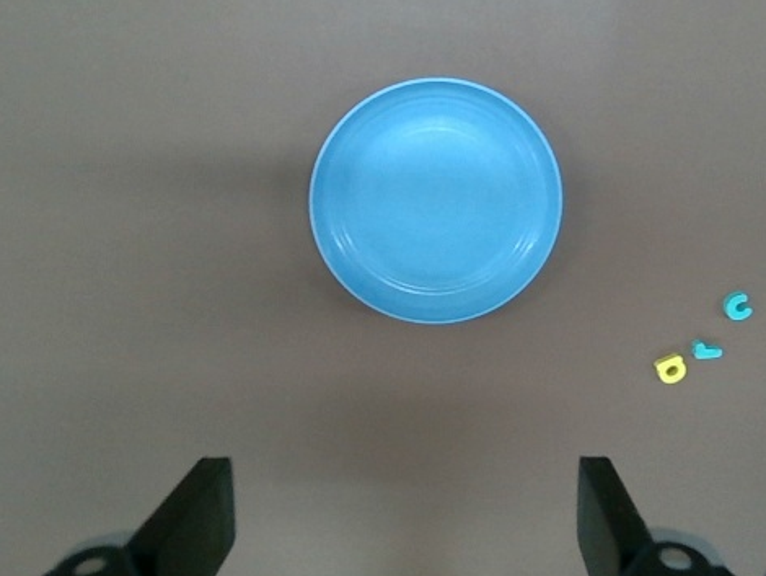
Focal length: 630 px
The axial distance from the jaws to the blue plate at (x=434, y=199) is 14.1 inches.
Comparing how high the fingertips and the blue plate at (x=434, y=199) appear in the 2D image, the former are lower.
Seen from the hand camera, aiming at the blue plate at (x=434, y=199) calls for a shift up.
